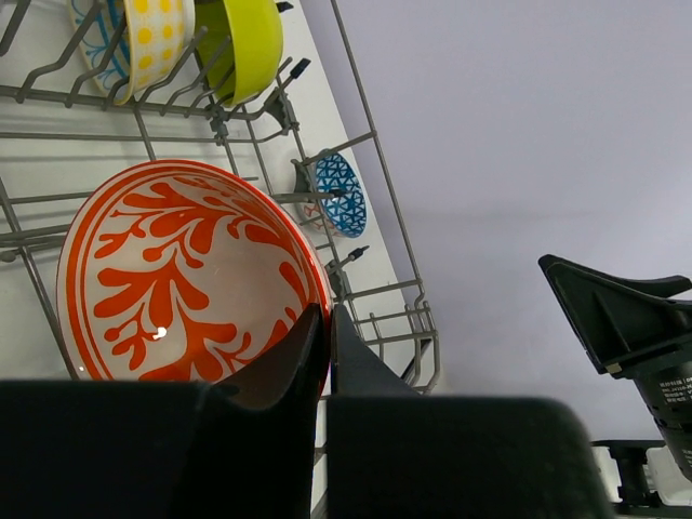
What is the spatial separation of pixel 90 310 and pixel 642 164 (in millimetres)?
711

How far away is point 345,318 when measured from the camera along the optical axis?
0.13 meters

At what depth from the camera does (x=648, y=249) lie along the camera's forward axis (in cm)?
63.0

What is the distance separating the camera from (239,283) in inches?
7.26

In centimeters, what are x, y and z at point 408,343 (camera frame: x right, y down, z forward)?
(11.1, 14.1, 73.8)

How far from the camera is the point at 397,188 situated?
76.0cm

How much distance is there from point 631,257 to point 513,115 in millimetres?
286

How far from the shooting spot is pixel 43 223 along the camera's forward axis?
0.28 metres

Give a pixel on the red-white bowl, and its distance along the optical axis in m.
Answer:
(185, 271), 0.186 m

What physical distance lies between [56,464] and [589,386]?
0.84 meters

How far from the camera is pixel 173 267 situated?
18.5 cm

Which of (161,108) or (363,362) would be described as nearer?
(363,362)

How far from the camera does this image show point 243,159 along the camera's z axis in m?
0.47

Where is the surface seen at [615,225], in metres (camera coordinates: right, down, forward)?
(0.415, -0.056, 0.640)

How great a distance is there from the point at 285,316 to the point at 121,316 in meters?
0.07

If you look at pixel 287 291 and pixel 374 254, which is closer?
pixel 287 291

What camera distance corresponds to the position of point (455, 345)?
0.79m

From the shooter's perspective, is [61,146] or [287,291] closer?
[287,291]
